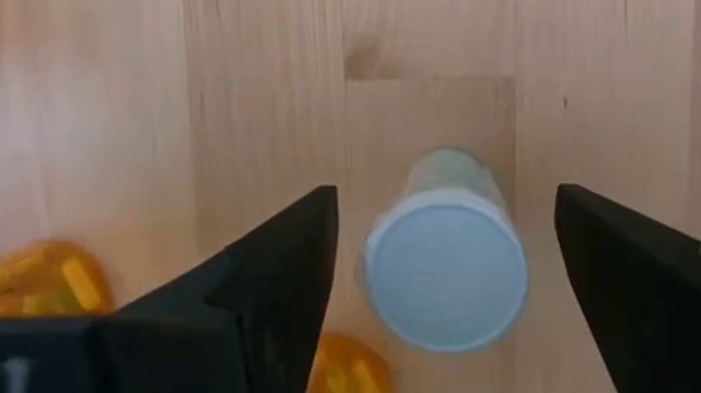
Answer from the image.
Operator: To get my fingers lined up with the upright pale bottle at [445, 261], which way and how far do I move sideways? Answer in centimetres. Digits only. Positive means right.
Robot: -0.5
